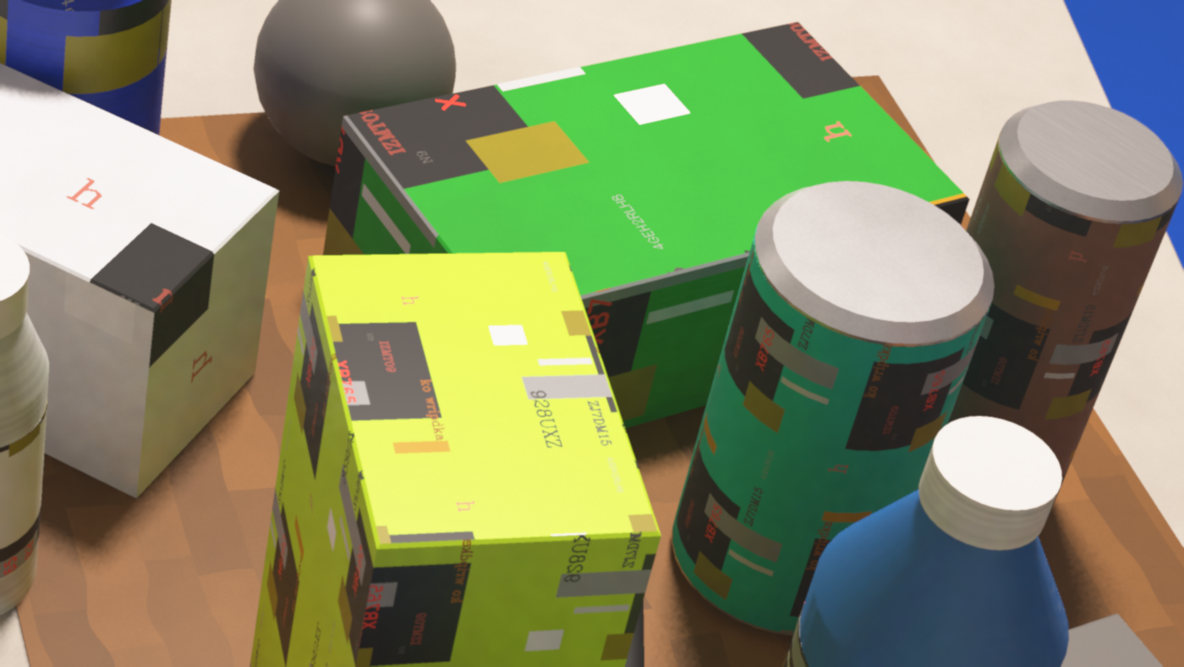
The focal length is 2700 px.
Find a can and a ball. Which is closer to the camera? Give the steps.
Can: pixel (1063, 262), depth ≈ 75.0 cm
Ball: pixel (347, 64), depth ≈ 85.9 cm
Depths: 75.0 < 85.9
Answer: can
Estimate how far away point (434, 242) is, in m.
0.790
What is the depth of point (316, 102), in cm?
86.4
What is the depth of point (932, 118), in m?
0.991
